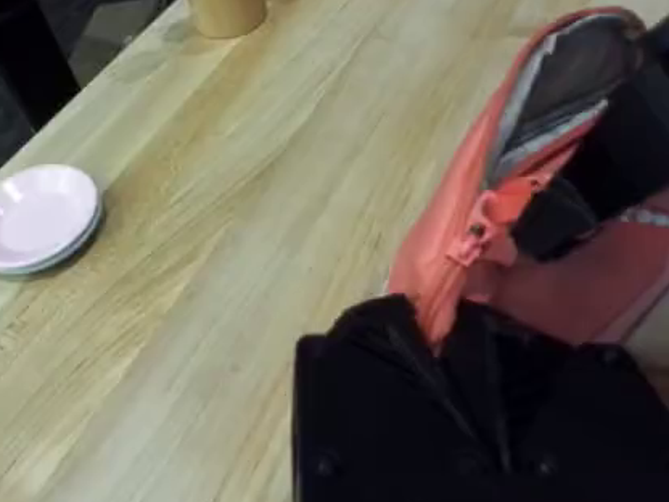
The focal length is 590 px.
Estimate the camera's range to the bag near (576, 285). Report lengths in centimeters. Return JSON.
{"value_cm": 22.3}
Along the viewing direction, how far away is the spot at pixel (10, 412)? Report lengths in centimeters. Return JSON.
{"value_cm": 27.0}
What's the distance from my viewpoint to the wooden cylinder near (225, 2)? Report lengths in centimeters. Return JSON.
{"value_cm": 43.0}
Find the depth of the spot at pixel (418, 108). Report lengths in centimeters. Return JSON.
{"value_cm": 38.2}
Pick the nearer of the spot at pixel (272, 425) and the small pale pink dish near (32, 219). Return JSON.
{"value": "spot at pixel (272, 425)"}
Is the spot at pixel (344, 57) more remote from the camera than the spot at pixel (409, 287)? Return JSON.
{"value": true}
